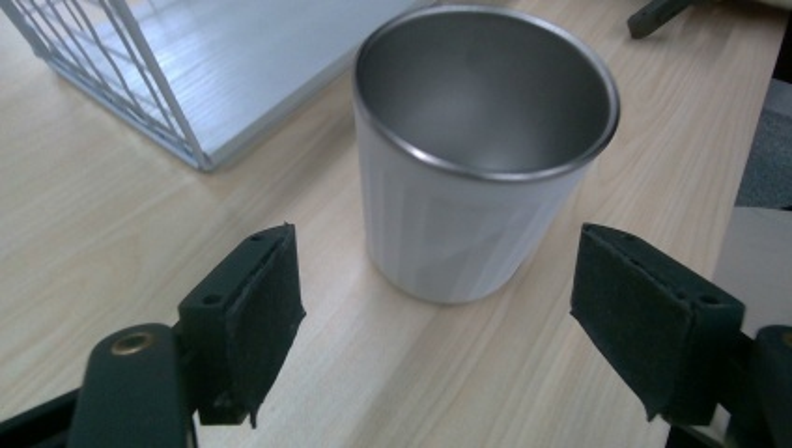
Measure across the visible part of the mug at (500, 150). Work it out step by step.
Actual size ≈ 7.7 cm
Opposite edges: (359, 160), (605, 144)
Size in the image = √((605 - 359)² + (160 - 144)²) = 247 px
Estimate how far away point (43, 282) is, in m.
0.189
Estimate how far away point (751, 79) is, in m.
0.307
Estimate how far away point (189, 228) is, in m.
0.209
